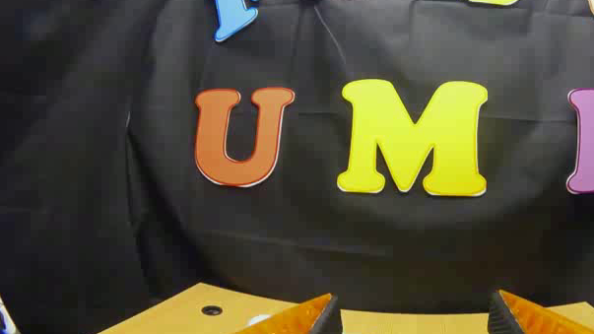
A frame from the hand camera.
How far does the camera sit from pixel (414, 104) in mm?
645
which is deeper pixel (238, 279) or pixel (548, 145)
pixel (238, 279)
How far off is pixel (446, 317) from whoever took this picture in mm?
572
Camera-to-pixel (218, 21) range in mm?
857
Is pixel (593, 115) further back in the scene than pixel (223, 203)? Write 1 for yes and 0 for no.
0
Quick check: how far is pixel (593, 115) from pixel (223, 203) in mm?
981
